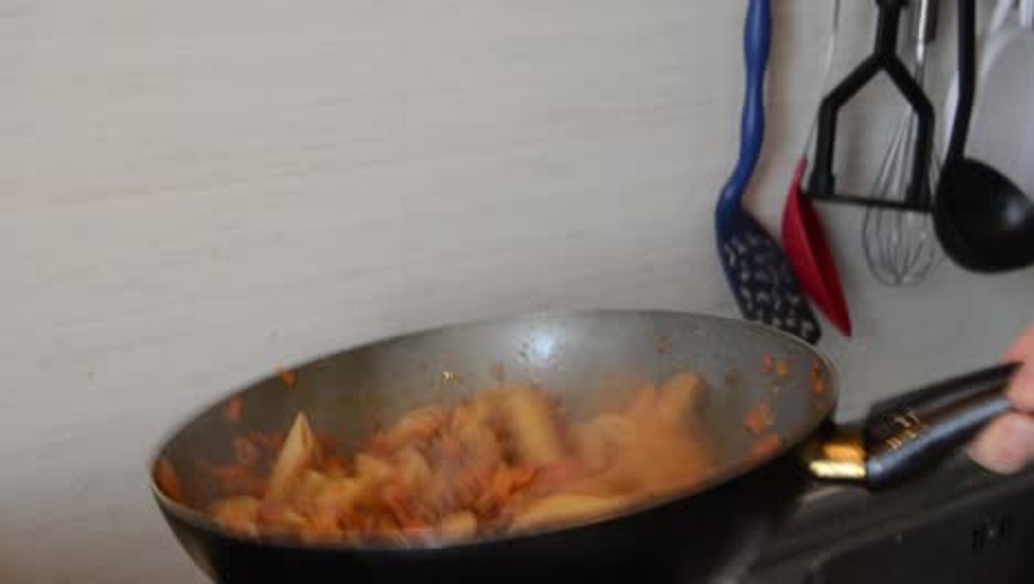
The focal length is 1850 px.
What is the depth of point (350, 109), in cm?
91.0
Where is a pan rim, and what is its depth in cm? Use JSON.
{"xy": [491, 540], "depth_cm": 68.0}
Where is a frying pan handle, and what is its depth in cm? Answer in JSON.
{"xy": [911, 430], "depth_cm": 74.7}
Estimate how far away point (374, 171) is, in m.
0.925
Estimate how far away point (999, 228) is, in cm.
109.3
